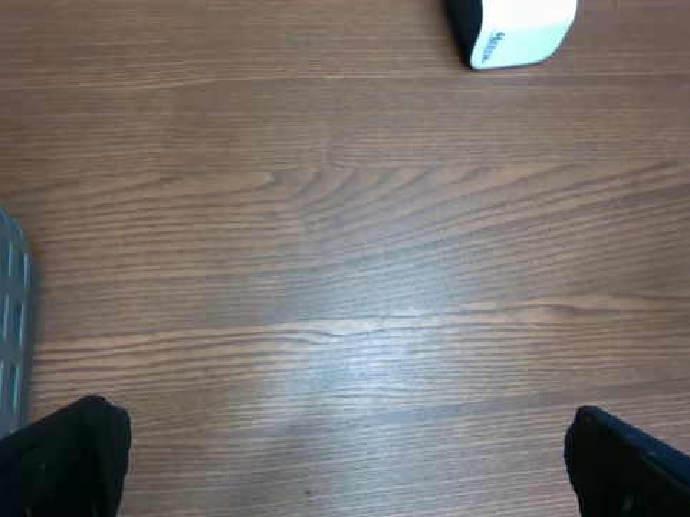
Are the camera and point column 371, row 478 separated by more than 50 cm? Reply YES or NO. -> NO.
Are the camera and point column 490, row 387 separated by more than 20 cm? Reply YES or NO. -> YES.
Are the camera and point column 377, row 407 separated by more than 10 cm? Reply YES or NO. -> YES.
Are the camera and point column 605, row 217 separated by more than 57 cm? Reply YES or NO. -> NO.
Are the camera and point column 220, row 175 separated by more than 70 cm? Reply YES or NO. -> NO.
